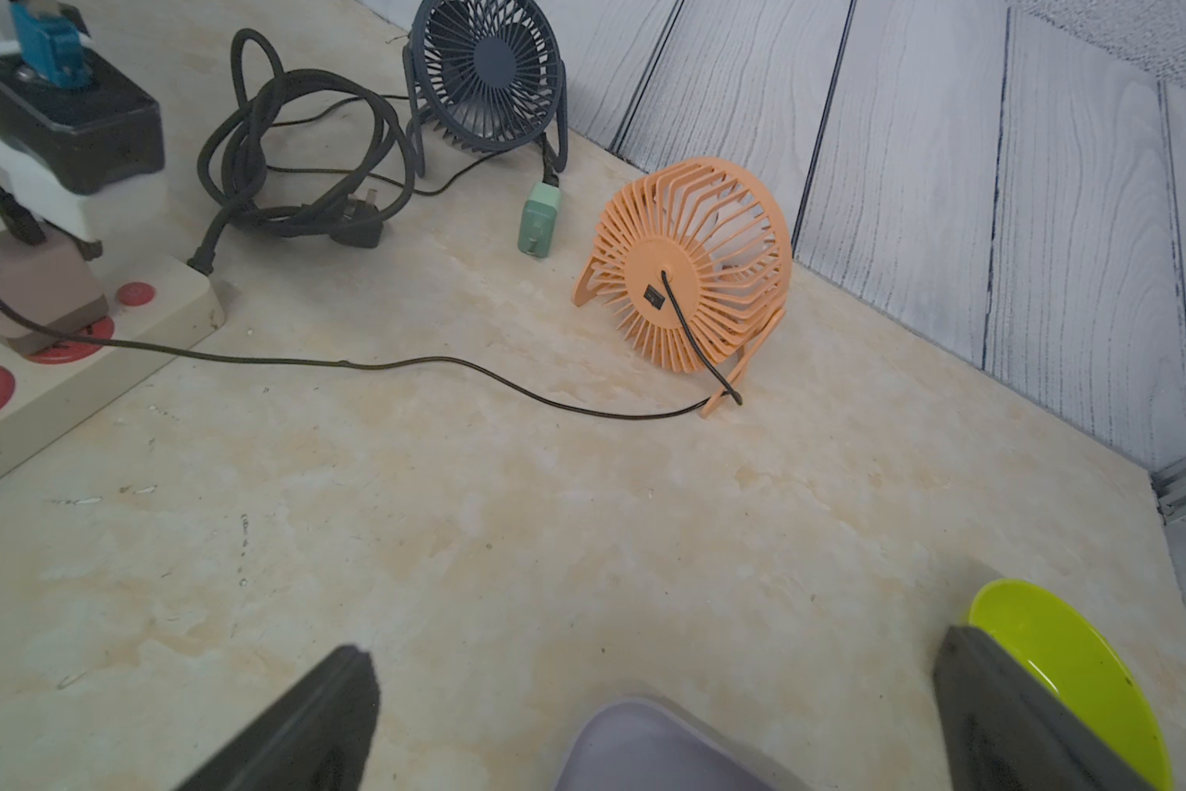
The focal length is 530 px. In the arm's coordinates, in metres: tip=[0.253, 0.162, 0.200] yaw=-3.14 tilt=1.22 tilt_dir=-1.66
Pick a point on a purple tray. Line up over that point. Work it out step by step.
Purple tray: pixel (643, 738)
Where the gripper would land: (523, 783)
Error right in the image ~ 0.053 m
Error up in the image ~ 0.018 m
Image right, in the arm's axes = (cos(yaw), sin(yaw)) = (cos(-3.14), sin(-3.14)) = (-1.000, -0.002)
Image up, in the arm's axes = (-sin(yaw), cos(yaw)) = (0.002, -1.000)
Move = error right * image right + error up * image up = 0.053 * (-1.000, -0.002) + 0.018 * (0.002, -1.000) = (-0.053, -0.018) m
Target = tip + move = (0.253, 0.162) + (-0.053, -0.018) = (0.200, 0.144) m
Distance to move = sqrt((-0.053)**2 + (-0.018)**2) = 0.056 m
Already lined up (within 0.02 m)? 0.056 >= 0.02, so no
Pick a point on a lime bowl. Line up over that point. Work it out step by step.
Lime bowl: pixel (1075, 672)
Where the gripper would land: (523, 783)
Error right in the image ~ 0.315 m
Error up in the image ~ 0.058 m
Image right, in the arm's axes = (cos(yaw), sin(yaw)) = (cos(-3.14), sin(-3.14)) = (-1.000, -0.002)
Image up, in the arm's axes = (-sin(yaw), cos(yaw)) = (0.002, -1.000)
Move = error right * image right + error up * image up = 0.315 * (-1.000, -0.002) + 0.058 * (0.002, -1.000) = (-0.315, -0.059) m
Target = tip + move = (0.253, 0.162) + (-0.315, -0.059) = (-0.062, 0.103) m
Distance to move = sqrt((-0.315)**2 + (-0.059)**2) = 0.320 m
Already lined up (within 0.02 m)? 0.320 >= 0.02, so no
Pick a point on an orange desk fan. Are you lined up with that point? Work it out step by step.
Orange desk fan: pixel (684, 267)
Where the gripper would land: (523, 783)
Error right in the image ~ 0.057 m
Error up in the image ~ 0.239 m
Image right, in the arm's axes = (cos(yaw), sin(yaw)) = (cos(-3.14), sin(-3.14)) = (-1.000, -0.002)
Image up, in the arm's axes = (-sin(yaw), cos(yaw)) = (0.002, -1.000)
Move = error right * image right + error up * image up = 0.057 * (-1.000, -0.002) + 0.239 * (0.002, -1.000) = (-0.057, -0.239) m
Target = tip + move = (0.253, 0.162) + (-0.057, -0.239) = (0.196, -0.077) m
Distance to move = sqrt((-0.057)**2 + (-0.239)**2) = 0.246 m
Lined up (within 0.02 m)? 0.246 >= 0.02, so no
